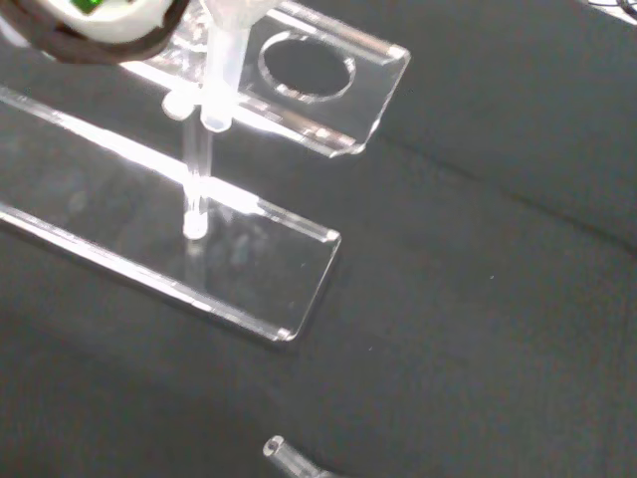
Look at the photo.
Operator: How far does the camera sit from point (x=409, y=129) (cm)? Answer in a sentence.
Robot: I'd say 55.1cm.
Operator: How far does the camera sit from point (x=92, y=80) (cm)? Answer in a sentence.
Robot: I'd say 50.9cm.
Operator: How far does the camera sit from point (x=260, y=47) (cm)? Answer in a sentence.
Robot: I'd say 29.5cm.
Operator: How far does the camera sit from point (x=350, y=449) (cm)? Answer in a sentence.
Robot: I'd say 38.4cm.
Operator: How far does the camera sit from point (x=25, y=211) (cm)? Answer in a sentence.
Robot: I'd say 43.2cm.
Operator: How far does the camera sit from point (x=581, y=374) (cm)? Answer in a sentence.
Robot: I'd say 44.6cm.
